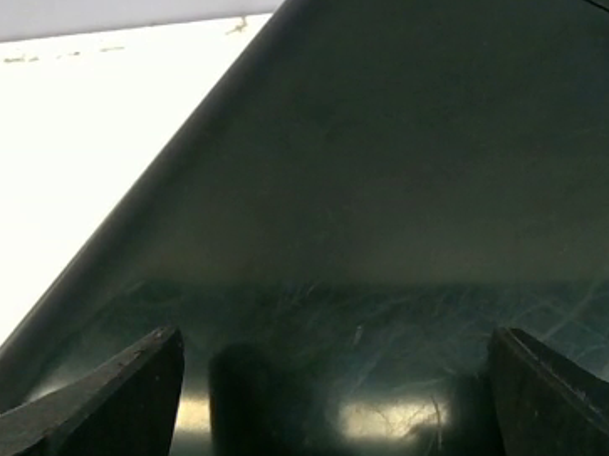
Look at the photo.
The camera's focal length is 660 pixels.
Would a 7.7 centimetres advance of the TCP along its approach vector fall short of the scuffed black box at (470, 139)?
no
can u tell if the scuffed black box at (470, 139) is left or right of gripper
right
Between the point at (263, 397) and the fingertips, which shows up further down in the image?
the point at (263, 397)
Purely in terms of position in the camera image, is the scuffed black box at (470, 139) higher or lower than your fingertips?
higher
